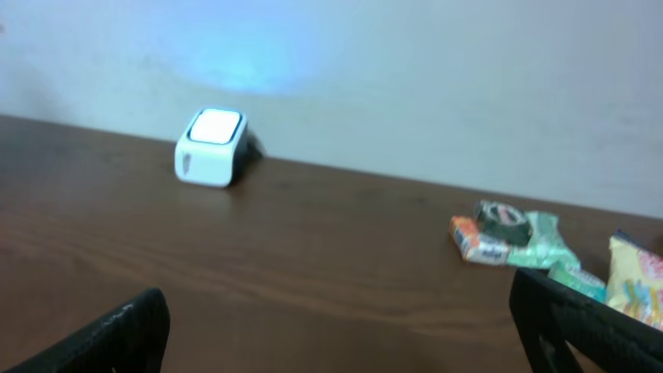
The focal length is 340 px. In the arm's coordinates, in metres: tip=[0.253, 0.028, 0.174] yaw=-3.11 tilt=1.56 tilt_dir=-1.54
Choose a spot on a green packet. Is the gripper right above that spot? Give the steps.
Green packet: at (567, 275)
Going straight down, the gripper lands: below the image
Gap right in the image ≈ 0.282 m
Gap up in the image ≈ 0.223 m
Image right, in the arm's axes = (cos(yaw), sin(yaw)) = (cos(-3.11), sin(-3.11)) = (-1.000, -0.032)
Image up, in the arm's axes = (-sin(yaw), cos(yaw)) = (0.032, -1.000)
Move = gap right × image right + gap up × image up = 0.282 × (-1.000, -0.032) + 0.223 × (0.032, -1.000) = (-0.275, -0.232) m
Goal = tip + move = (0.253, 0.028) + (-0.275, -0.232) = (-0.022, -0.204) m
Distance to move = √((-0.275)² + (-0.232)²) = 0.360 m
Lined up (within 0.02 m)? 0.360 ≥ 0.02, so no
